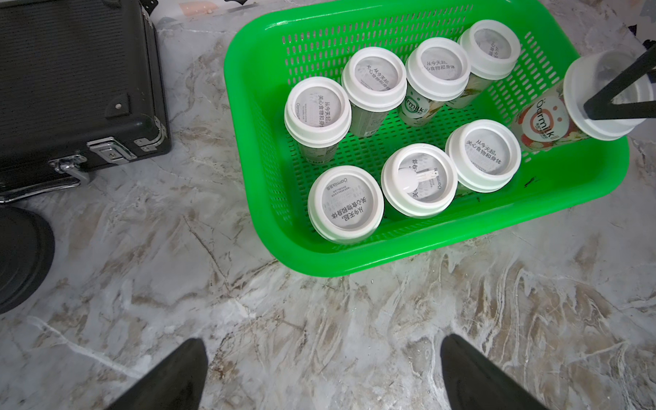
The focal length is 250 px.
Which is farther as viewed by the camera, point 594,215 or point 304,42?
point 594,215

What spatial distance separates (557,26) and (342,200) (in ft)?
1.008

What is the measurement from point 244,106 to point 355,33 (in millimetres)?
161

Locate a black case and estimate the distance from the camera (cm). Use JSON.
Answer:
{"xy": [52, 77], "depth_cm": 26.5}

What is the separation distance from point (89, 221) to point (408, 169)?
36.3 cm

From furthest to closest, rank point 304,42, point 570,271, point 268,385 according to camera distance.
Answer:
point 570,271, point 304,42, point 268,385

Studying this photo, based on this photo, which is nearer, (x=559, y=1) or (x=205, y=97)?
(x=205, y=97)

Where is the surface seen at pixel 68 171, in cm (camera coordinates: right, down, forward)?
(-28.2, -3.4, 26.0)

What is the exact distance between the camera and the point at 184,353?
0.266 feet

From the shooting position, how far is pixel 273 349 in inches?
10.14

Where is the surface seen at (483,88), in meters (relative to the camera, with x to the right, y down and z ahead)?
(0.193, -0.136, 0.313)

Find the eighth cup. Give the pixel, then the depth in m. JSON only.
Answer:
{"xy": [541, 124], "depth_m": 0.248}

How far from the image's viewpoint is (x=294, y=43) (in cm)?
27.8

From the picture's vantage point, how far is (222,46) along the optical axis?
36.7cm

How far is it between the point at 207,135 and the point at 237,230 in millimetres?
131

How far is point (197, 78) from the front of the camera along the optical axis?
348 mm

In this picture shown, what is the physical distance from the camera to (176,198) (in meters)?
0.296

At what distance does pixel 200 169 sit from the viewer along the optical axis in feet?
1.013

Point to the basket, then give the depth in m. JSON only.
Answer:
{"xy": [431, 243], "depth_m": 0.204}

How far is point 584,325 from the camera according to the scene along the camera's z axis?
0.290 metres
